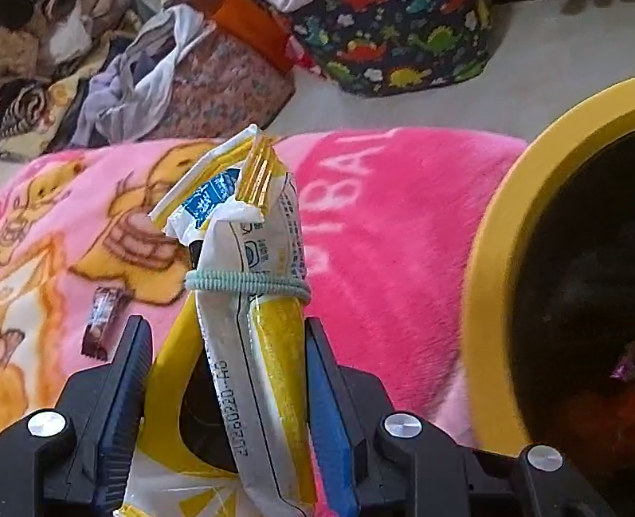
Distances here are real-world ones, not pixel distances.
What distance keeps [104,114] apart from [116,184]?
943 millimetres

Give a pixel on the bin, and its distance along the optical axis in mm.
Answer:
(491, 310), 200 mm

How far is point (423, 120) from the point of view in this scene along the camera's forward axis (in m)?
1.155

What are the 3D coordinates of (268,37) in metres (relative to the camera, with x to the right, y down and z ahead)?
(-0.152, -0.758, 1.562)

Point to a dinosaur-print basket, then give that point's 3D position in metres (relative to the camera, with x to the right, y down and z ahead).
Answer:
(403, 31), at (0.219, -0.519, 1.049)

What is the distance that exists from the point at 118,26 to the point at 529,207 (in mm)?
1808

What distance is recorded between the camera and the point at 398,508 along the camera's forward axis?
6.9cm

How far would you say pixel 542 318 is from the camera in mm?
226

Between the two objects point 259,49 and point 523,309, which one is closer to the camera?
point 523,309

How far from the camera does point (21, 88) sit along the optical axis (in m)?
1.413

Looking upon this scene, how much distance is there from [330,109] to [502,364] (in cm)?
129.5

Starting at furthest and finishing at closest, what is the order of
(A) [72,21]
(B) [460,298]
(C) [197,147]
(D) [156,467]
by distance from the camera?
(A) [72,21], (C) [197,147], (B) [460,298], (D) [156,467]

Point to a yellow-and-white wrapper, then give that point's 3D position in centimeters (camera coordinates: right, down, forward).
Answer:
(252, 406), at (-1.3, 3.1, 9.8)

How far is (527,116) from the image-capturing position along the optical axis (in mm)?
1006

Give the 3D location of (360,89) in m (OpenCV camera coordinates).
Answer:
(0.128, -0.454, 1.279)

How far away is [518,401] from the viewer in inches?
6.97

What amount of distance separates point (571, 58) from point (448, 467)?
1243 millimetres

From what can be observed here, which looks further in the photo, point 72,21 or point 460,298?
point 72,21

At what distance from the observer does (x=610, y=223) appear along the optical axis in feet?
0.828

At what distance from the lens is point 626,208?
0.250m
